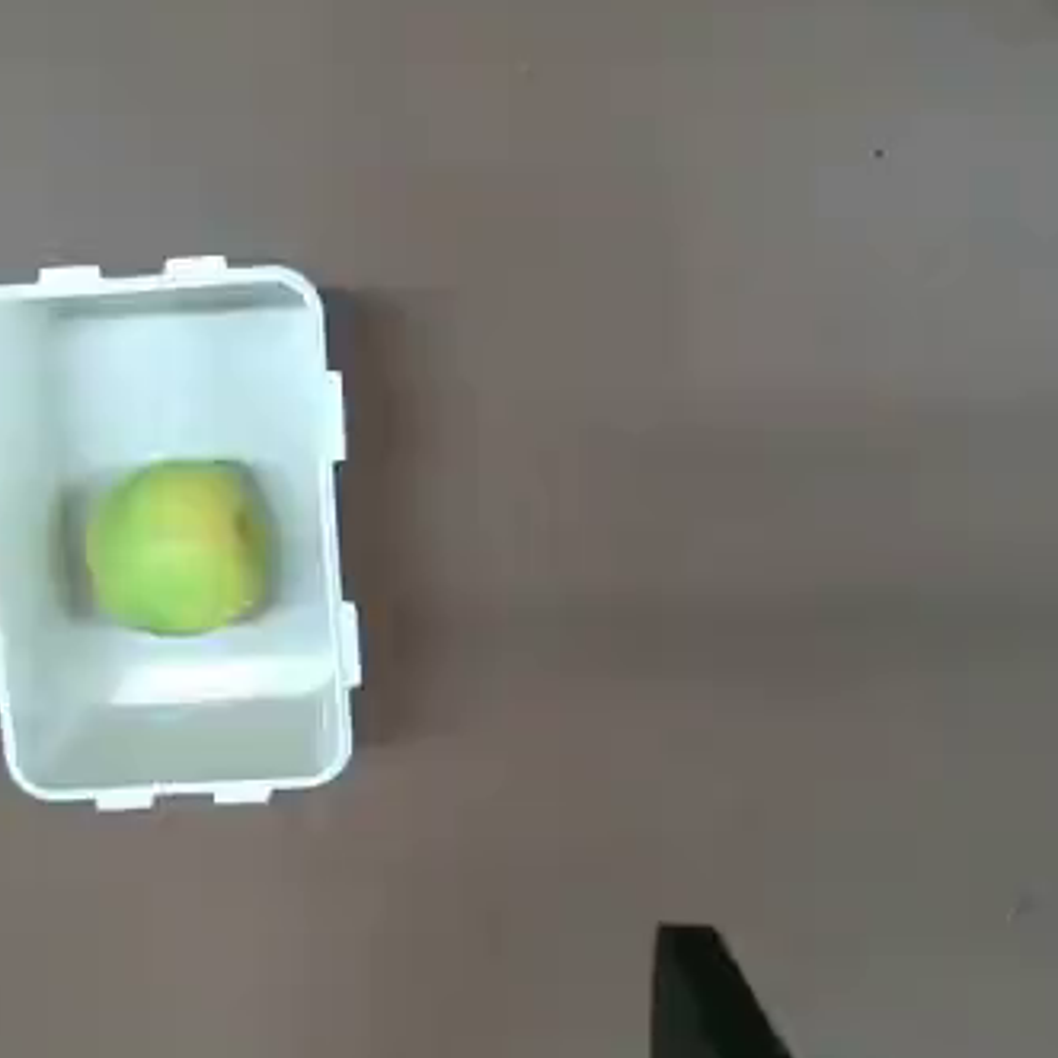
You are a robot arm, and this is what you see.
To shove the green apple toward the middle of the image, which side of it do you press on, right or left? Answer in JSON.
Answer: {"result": "left"}
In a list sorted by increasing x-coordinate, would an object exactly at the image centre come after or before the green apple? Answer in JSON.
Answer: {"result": "after"}
